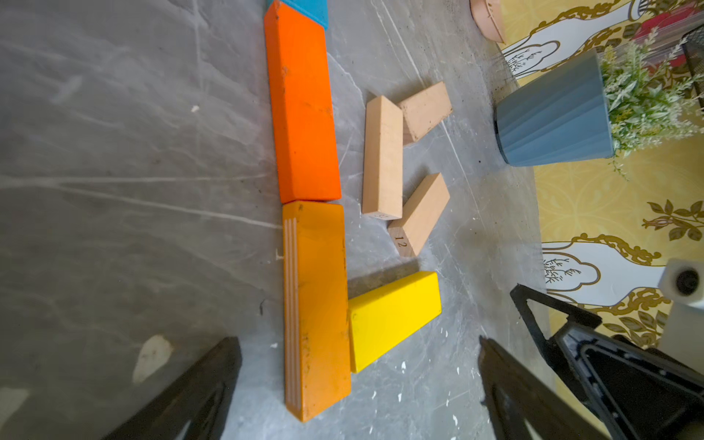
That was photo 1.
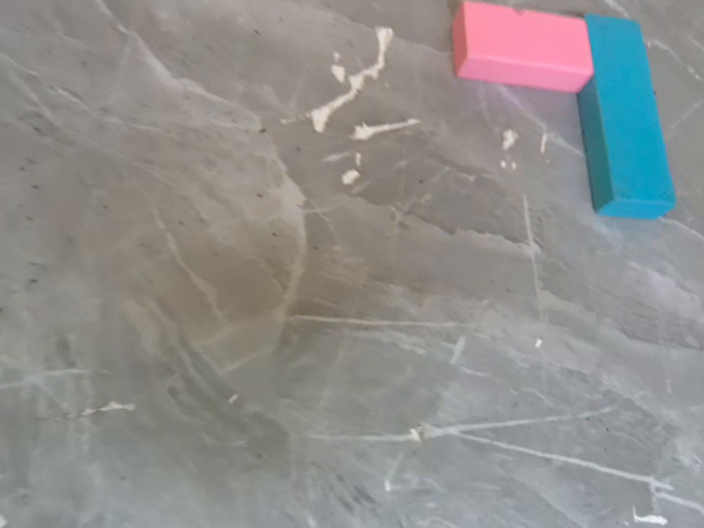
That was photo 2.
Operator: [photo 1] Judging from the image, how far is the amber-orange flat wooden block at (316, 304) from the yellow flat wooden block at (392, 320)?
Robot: 2.2 in
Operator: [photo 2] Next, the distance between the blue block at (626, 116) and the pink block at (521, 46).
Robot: 2.1 in
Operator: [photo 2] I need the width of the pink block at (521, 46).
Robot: 1.3 in
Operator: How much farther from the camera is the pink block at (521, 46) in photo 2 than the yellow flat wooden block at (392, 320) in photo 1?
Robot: 4.1 in
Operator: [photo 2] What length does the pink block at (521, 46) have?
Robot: 2.5 in
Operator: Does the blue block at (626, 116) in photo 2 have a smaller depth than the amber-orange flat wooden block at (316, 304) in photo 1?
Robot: No
